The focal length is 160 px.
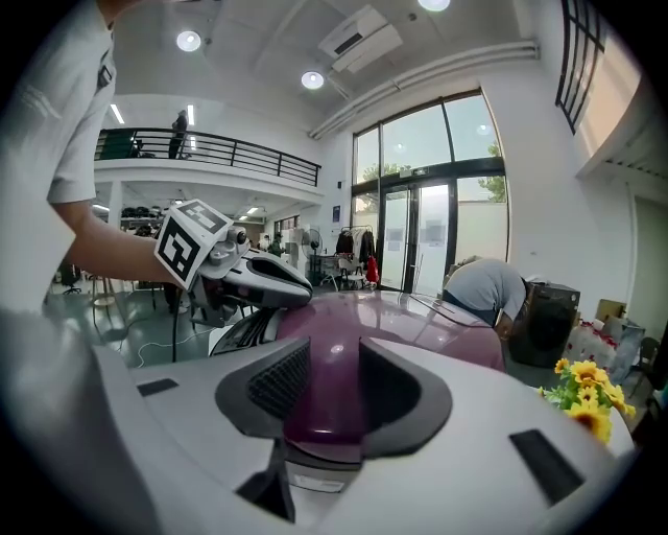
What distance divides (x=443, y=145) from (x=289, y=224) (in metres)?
6.330

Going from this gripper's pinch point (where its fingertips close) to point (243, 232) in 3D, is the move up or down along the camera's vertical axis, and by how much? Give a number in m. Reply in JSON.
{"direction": "up", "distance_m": 0.094}

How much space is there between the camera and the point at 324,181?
15.639ft

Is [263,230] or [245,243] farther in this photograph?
[263,230]

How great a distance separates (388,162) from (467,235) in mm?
2476

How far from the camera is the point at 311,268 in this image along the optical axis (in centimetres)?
460.1

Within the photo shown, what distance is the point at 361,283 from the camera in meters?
3.494

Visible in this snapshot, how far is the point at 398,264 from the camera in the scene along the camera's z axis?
11.116 feet

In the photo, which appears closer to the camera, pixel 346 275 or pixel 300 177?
pixel 346 275

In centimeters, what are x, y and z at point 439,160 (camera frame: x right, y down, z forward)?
(212.0, -205.9, 250.9)

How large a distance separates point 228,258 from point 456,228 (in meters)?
3.332

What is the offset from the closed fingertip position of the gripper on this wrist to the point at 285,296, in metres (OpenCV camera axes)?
(-0.051, -0.013, 0.073)

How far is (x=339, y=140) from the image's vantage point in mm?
4165

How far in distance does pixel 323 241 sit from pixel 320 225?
1.829 ft

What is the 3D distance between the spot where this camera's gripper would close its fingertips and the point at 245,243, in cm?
17.4

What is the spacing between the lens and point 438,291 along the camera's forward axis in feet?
9.074

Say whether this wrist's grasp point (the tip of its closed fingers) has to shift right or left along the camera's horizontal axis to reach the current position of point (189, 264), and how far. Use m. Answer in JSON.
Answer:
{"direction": "left", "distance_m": 0.137}

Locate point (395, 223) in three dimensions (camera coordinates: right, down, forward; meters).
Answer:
(1.365, -0.893, 3.392)

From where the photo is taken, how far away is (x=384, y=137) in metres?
3.377

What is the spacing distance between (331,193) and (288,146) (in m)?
1.991

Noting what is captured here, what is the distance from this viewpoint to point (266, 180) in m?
3.706

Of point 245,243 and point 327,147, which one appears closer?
point 245,243

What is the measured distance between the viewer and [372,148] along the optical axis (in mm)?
3689

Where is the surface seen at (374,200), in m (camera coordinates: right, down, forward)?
(0.999, -1.582, 3.787)

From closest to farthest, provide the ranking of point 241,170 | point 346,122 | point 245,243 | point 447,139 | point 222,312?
point 222,312, point 245,243, point 447,139, point 241,170, point 346,122

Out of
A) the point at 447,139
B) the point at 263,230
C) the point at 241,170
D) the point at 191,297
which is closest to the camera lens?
the point at 191,297

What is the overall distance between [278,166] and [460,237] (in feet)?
15.742
